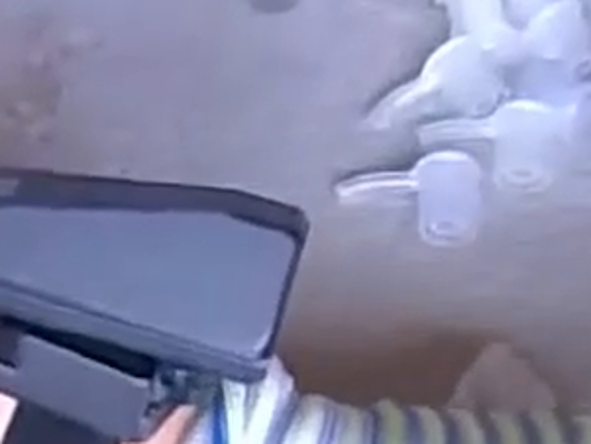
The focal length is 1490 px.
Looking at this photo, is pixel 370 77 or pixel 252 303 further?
pixel 370 77

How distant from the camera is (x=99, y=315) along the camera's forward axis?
26.5 centimetres

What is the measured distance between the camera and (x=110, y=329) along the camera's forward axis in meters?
0.265

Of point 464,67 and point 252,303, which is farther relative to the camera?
point 464,67

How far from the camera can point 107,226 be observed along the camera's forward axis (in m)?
0.264

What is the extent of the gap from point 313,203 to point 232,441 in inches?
5.24

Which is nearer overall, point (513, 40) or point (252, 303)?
point (252, 303)

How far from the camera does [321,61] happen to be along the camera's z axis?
1.419 ft

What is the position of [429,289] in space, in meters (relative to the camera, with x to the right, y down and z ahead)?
(0.036, 0.018, 0.400)

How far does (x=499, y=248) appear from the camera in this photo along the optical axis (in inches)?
15.86

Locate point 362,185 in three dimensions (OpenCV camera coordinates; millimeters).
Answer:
(18, -10, 404)

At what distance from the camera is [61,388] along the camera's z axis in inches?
10.59

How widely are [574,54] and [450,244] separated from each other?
0.220 feet

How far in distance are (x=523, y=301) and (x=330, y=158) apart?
66 mm

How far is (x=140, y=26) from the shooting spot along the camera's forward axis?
0.436 m

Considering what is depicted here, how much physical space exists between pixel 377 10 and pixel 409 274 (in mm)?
88

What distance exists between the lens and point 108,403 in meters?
0.268

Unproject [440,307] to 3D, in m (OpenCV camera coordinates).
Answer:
(0.039, 0.023, 0.399)

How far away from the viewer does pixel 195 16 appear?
44.1 cm

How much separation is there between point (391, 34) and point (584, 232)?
0.272 feet
